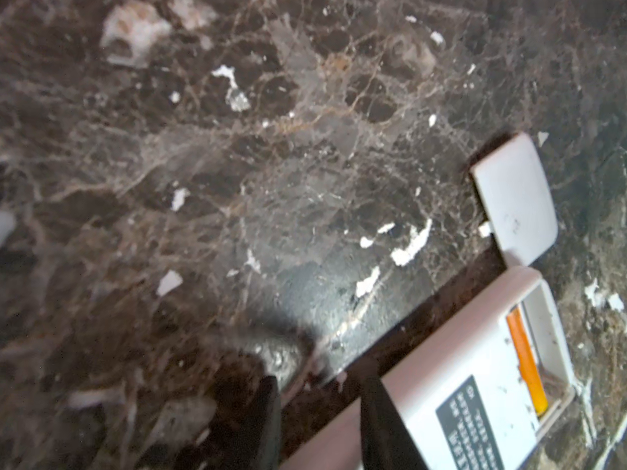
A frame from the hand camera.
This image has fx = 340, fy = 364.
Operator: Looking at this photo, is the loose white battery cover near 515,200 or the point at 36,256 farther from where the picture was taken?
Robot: The loose white battery cover near 515,200
